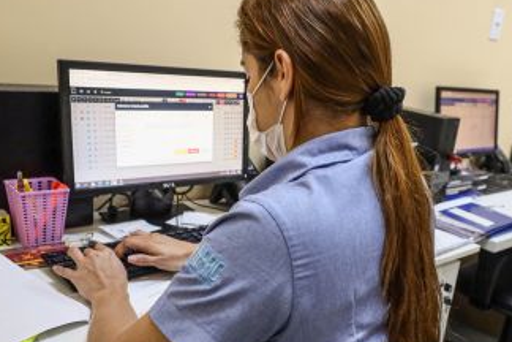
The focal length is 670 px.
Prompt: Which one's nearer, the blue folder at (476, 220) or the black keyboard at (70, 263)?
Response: The black keyboard, it seems.

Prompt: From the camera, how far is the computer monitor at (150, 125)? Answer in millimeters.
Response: About 1462 mm.

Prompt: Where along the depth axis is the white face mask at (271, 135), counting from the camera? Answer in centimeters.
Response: I'd estimate 107.6 cm.

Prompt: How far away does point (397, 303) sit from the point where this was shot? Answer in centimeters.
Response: I'd estimate 90.4 cm.

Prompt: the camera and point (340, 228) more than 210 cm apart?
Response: Nope

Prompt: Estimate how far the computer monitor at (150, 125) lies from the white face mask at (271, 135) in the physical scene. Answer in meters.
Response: Around 0.495 m.

